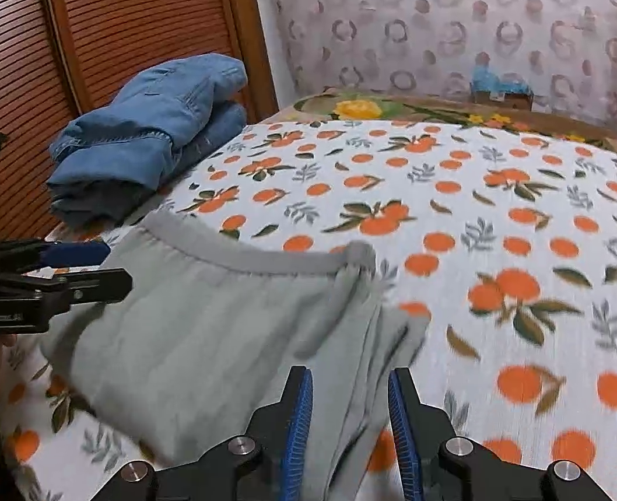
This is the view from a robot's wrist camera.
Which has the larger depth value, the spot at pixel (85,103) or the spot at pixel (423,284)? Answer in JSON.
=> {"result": "spot at pixel (85,103)"}
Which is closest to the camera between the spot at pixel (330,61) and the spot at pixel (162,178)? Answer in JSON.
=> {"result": "spot at pixel (162,178)"}
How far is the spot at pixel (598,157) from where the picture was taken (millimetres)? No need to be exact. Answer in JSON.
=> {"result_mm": 304}
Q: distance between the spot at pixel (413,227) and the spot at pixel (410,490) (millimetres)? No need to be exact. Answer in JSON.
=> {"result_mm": 208}
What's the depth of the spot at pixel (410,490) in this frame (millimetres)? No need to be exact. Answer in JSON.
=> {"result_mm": 65}
